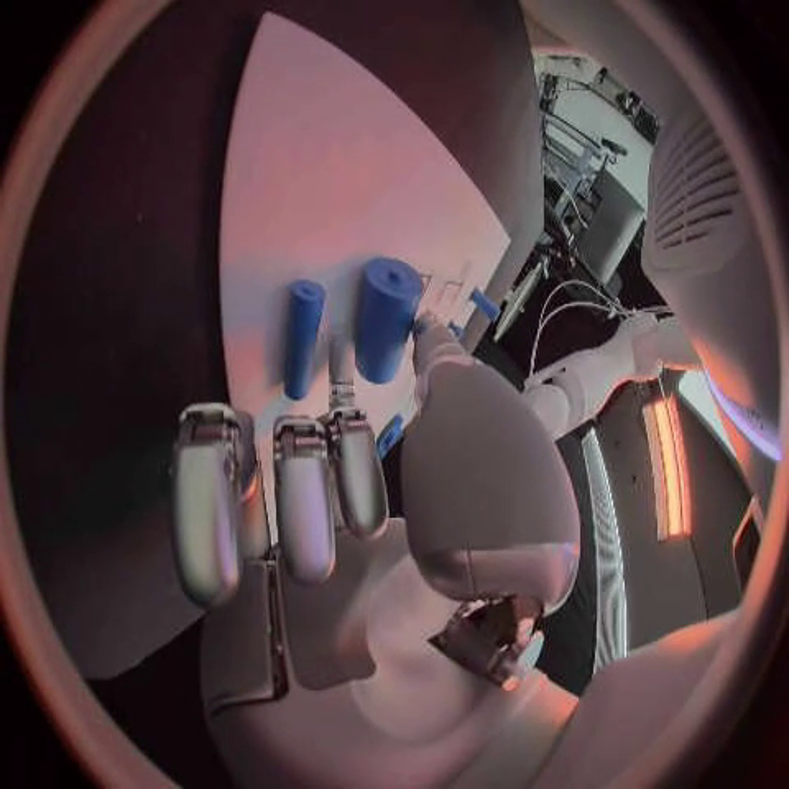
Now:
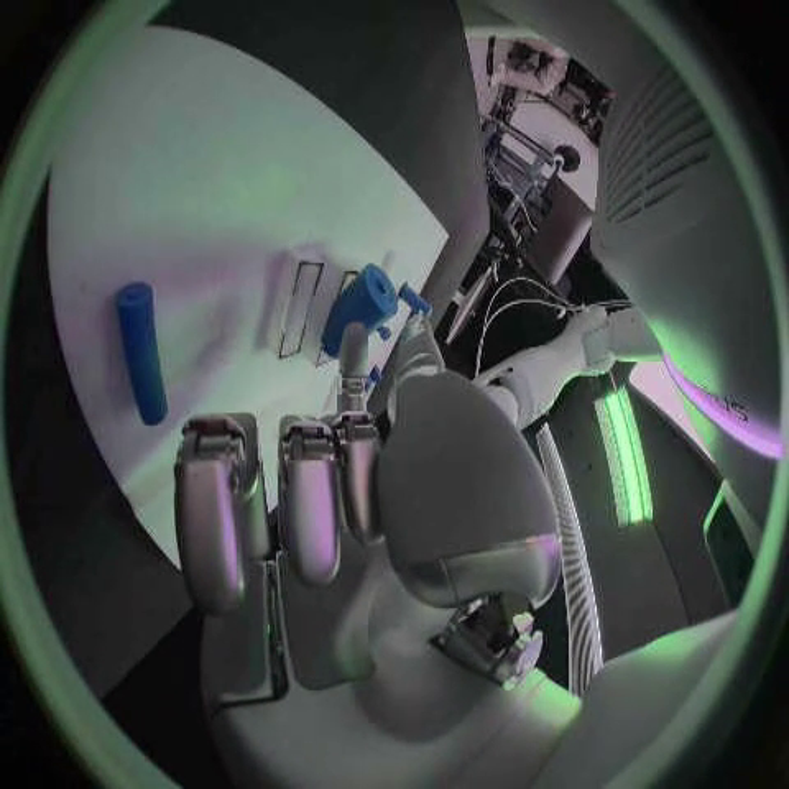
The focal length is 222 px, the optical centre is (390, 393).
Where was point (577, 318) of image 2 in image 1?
[629, 322]
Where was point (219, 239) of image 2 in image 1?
[361, 251]
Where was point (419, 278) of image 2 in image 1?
[484, 281]
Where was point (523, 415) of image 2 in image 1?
[573, 417]
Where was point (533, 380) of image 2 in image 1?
[585, 382]
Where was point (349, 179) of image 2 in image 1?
[450, 204]
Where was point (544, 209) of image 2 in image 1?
[594, 204]
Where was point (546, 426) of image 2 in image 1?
[593, 430]
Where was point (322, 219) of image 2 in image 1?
[429, 237]
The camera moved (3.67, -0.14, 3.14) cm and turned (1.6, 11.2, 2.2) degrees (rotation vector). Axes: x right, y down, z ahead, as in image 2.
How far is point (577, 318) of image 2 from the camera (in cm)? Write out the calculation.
Same point in image 1: (629, 322)
Lens distortion: too large to triangulate
Estimated depth ≈ 38.6 cm
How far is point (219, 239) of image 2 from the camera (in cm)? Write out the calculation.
Same point in image 1: (361, 251)
Lens distortion: too large to triangulate
Estimated depth ≈ 7.0 cm
